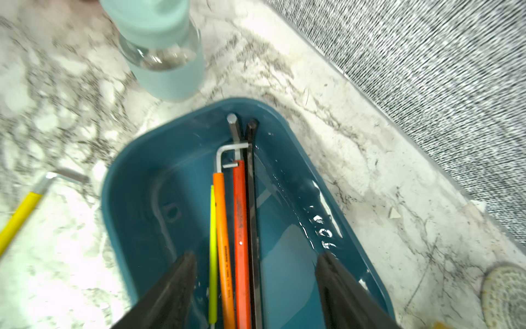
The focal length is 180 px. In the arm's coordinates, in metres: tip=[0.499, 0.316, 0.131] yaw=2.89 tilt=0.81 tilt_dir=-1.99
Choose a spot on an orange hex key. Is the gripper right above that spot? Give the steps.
Orange hex key: at (223, 242)
Going straight down, the gripper lands at: (241, 248)
Offset right in the image ≈ -0.018 m
Offset up in the image ≈ 0.006 m
Image right, in the arm's axes = (cos(yaw), sin(yaw)) = (cos(2.89), sin(2.89)) = (-0.969, 0.249)
Image up, in the arm's axes = (-sin(yaw), cos(yaw)) = (-0.249, -0.969)
Move = offset right × image right + offset up × image up = -0.018 × (-0.969, 0.249) + 0.006 × (-0.249, -0.969) = (0.016, -0.010) m
Goal = tip + move = (0.499, 0.316) + (0.016, -0.010) = (0.515, 0.306) m
Length of the move = √(0.016² + (-0.010)²) = 0.019 m
Lined up (within 0.02 m)? 0.019 < 0.02, so yes
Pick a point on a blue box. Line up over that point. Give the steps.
Blue box: at (133, 176)
Going straight down, the gripper lands at: (241, 248)
Offset right in the image ≈ -0.102 m
Offset up in the image ≈ 0.059 m
Image right, in the arm's axes = (cos(yaw), sin(yaw)) = (cos(2.89), sin(2.89)) = (-0.969, 0.249)
Image up, in the arm's axes = (-sin(yaw), cos(yaw)) = (-0.249, -0.969)
Move = offset right × image right + offset up × image up = -0.102 × (-0.969, 0.249) + 0.059 × (-0.249, -0.969) = (0.084, -0.083) m
Goal = tip + move = (0.499, 0.316) + (0.084, -0.083) = (0.583, 0.233) m
Length of the move = √(0.084² + (-0.083)²) = 0.118 m
Lined up already (within 0.02 m)? 0.118 ≥ 0.02, so no
